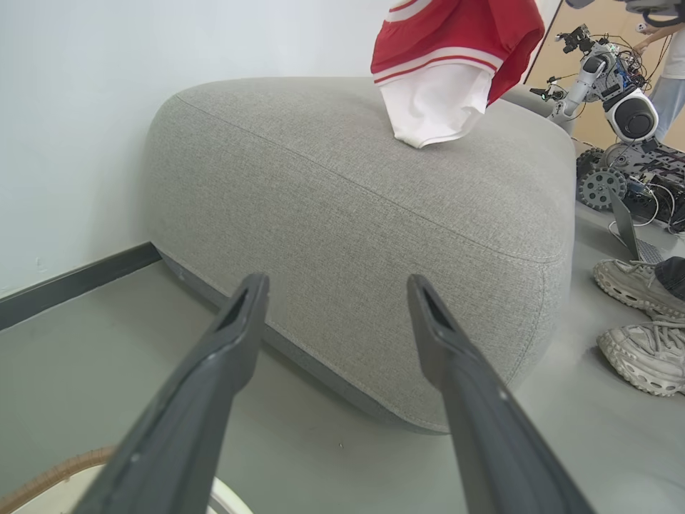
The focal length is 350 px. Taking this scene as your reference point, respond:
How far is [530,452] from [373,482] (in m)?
0.447

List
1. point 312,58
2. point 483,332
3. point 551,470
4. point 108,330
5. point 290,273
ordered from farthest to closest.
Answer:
point 312,58, point 108,330, point 290,273, point 483,332, point 551,470

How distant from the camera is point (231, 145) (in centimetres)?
39.0

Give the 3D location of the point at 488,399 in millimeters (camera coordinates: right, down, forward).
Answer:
(34, 33, 78)

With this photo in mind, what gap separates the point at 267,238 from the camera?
0.390 meters

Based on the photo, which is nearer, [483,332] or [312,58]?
[483,332]

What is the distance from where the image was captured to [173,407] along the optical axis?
64 mm

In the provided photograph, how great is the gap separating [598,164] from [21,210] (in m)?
1.949

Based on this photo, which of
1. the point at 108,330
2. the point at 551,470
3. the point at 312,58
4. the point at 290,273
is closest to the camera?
the point at 551,470

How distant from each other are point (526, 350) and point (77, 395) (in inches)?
20.37

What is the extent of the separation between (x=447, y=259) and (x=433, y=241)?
20 mm

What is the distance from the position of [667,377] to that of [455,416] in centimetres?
83.1

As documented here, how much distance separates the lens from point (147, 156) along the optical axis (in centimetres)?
45.0

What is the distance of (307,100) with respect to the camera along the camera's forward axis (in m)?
0.451

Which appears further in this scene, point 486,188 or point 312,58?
point 312,58

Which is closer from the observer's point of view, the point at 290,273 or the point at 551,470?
the point at 551,470

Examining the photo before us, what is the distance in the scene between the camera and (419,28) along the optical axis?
1.153 ft

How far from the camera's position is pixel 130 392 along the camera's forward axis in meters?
0.424

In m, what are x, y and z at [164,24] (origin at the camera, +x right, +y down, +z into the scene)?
(-0.235, -0.308, 0.449)

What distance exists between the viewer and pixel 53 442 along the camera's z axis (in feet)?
1.156

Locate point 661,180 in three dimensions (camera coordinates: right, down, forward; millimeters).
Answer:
(1308, -316, 1397)

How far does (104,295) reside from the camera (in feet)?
1.742

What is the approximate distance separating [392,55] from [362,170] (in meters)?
0.132
